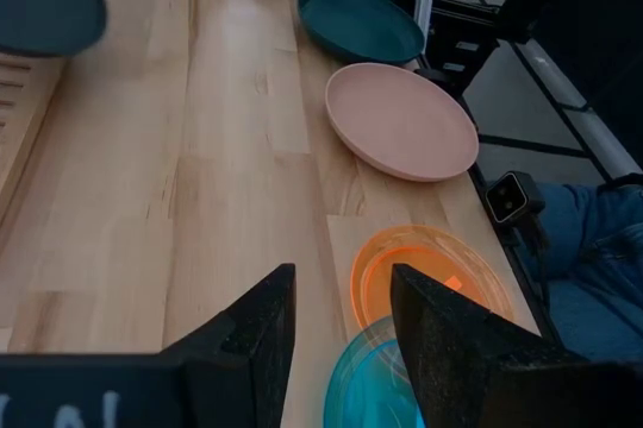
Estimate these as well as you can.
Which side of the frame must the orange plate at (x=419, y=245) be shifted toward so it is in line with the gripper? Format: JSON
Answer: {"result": "left"}
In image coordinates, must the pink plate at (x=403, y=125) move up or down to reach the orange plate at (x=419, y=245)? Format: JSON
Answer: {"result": "down"}
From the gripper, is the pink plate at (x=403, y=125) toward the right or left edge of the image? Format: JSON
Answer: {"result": "right"}
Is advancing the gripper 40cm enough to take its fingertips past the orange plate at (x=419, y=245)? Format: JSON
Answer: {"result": true}
